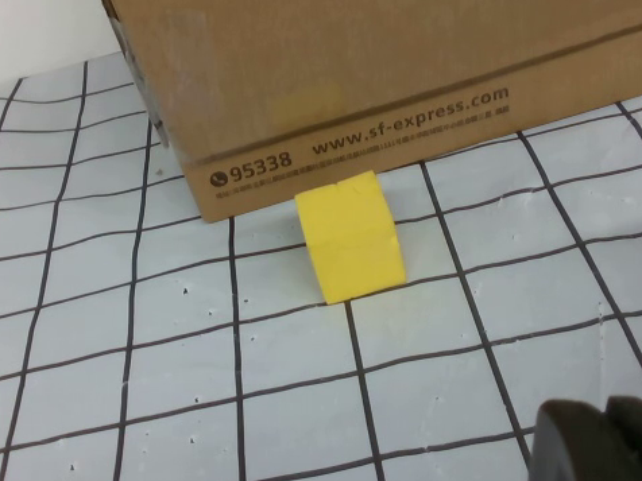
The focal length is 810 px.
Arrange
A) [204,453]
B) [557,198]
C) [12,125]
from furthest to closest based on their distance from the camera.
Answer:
[12,125], [557,198], [204,453]

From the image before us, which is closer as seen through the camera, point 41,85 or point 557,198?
point 557,198

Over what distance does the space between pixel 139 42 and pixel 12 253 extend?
159mm

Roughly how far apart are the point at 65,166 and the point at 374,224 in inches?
9.39

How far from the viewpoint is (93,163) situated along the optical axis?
49.2cm

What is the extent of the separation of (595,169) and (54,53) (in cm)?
38.9

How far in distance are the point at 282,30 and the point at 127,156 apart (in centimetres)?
17.6

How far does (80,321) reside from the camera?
38.7 cm

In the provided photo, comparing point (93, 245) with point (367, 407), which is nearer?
point (367, 407)

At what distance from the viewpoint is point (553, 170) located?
40.1 centimetres

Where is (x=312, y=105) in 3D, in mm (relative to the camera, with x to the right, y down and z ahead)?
(-4, -64, 384)

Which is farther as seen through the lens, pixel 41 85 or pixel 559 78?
pixel 41 85

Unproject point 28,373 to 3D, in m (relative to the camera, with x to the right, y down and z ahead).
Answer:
(-0.134, 0.062, 0.369)

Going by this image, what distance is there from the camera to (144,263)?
0.410 metres

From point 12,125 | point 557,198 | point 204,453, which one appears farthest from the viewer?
point 12,125

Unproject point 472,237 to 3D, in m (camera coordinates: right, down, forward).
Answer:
(0.069, -0.001, 0.378)

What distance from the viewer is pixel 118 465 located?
12.60 inches

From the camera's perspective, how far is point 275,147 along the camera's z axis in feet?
1.302

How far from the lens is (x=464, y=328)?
338 millimetres

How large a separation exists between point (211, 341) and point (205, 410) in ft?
0.123

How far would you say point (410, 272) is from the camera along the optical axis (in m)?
0.369

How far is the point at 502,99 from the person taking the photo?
409 millimetres

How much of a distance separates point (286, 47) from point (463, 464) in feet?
0.621
